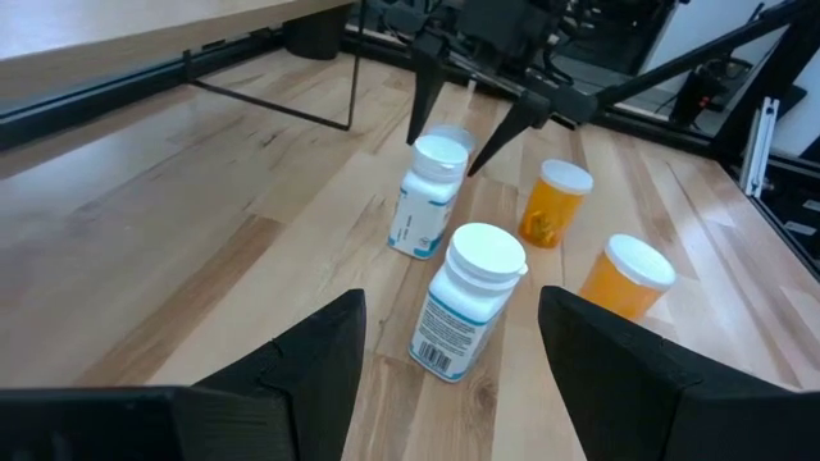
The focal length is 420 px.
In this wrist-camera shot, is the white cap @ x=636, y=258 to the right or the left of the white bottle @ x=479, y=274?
right
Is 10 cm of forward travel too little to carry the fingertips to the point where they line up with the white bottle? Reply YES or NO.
NO
